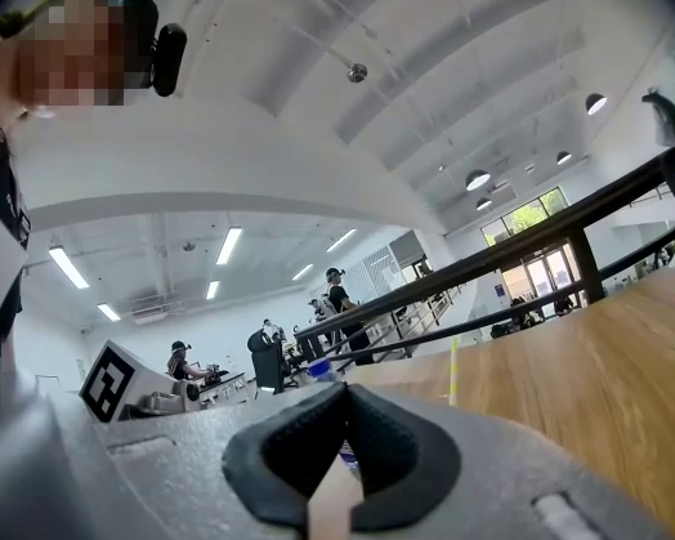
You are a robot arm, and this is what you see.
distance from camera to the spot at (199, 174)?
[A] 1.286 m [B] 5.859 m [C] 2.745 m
A
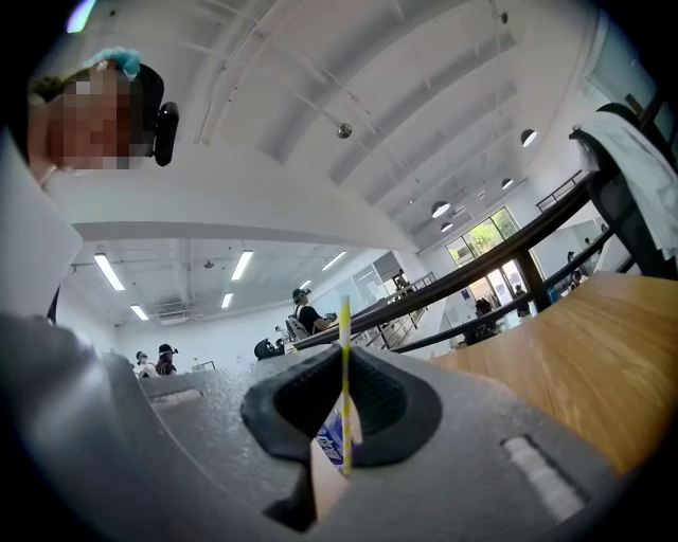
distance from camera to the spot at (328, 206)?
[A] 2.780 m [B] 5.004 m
A
